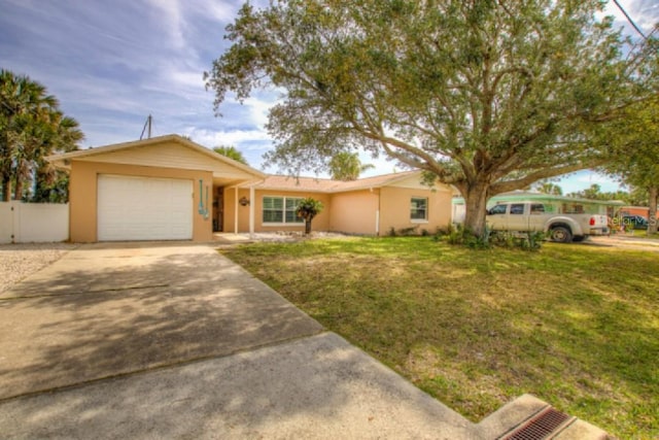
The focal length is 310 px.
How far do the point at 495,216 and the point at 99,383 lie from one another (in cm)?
1598

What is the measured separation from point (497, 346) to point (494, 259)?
19.8ft

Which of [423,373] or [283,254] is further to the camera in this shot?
[283,254]

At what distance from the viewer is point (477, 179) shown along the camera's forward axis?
36.2 ft

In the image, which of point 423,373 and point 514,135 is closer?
point 423,373

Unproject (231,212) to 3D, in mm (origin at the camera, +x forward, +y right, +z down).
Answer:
(15805, -5090, -373)

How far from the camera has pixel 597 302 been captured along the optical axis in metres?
4.75

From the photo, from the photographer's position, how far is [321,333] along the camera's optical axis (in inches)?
131

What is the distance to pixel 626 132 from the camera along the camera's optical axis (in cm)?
700

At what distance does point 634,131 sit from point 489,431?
8465 millimetres

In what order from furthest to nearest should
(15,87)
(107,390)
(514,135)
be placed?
(15,87) → (514,135) → (107,390)

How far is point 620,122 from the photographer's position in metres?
7.14

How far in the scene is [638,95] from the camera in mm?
6910

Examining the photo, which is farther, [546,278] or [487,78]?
[487,78]

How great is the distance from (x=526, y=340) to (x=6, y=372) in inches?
186

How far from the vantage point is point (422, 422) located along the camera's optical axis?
1.93 m

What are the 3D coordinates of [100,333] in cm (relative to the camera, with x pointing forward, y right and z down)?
(312, -234, 116)

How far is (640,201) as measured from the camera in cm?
3616

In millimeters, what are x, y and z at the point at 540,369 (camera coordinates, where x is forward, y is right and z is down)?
(2693, 1857, 1317)

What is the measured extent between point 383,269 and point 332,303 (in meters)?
2.65

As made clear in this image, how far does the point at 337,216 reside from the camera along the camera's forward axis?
17.9 metres

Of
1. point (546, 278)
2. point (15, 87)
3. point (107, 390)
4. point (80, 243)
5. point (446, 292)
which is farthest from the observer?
point (15, 87)

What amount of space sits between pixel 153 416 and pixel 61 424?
509 mm
